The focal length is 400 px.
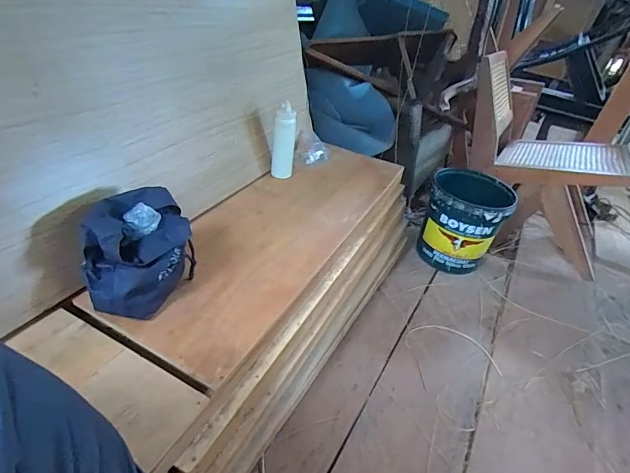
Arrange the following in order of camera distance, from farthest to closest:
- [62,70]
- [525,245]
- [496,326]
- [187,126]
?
[525,245], [496,326], [187,126], [62,70]

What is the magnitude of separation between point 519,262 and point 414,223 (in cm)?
48.0

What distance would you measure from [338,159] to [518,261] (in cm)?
90.0

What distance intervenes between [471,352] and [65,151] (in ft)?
3.911

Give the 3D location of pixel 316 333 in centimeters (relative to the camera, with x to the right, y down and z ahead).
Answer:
(0.5, 24.1, 99.1)

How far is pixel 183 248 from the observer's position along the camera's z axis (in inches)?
31.90

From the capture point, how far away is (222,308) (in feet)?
2.724

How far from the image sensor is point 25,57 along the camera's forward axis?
67.2cm

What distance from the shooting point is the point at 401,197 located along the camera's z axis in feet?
4.997

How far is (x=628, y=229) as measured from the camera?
2073mm

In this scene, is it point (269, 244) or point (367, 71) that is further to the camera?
point (367, 71)

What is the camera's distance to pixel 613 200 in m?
2.257

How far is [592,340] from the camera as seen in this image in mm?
1354

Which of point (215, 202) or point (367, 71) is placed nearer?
point (215, 202)

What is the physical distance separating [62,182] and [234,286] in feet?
1.275

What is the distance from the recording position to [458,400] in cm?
108.7

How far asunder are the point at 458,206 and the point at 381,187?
0.291 metres

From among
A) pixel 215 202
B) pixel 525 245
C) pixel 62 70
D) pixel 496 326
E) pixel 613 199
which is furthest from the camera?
pixel 613 199

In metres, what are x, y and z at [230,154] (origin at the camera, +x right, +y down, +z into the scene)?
(-0.244, -0.236, 1.160)

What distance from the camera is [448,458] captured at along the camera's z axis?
37.68 inches

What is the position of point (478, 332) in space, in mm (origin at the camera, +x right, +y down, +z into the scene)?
(537, 317, 1320)

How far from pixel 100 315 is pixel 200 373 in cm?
24.2
